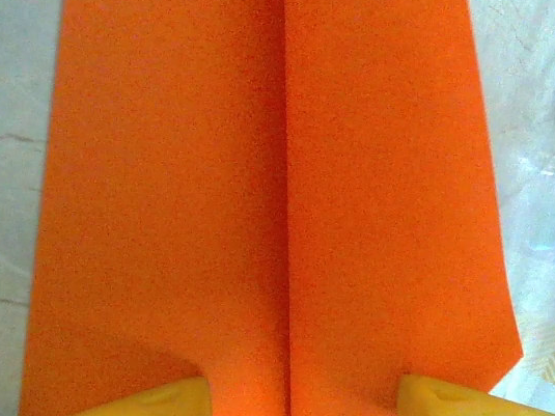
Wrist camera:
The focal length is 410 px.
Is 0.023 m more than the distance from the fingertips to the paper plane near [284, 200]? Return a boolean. false
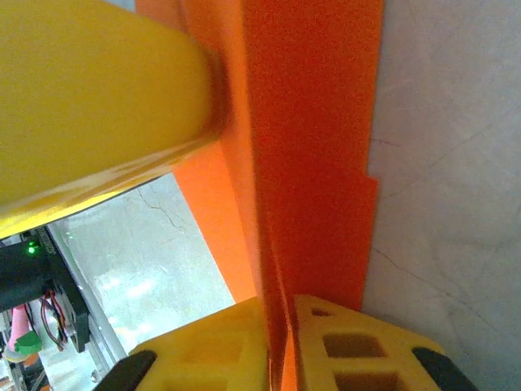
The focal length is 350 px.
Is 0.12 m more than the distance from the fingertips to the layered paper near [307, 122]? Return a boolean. true
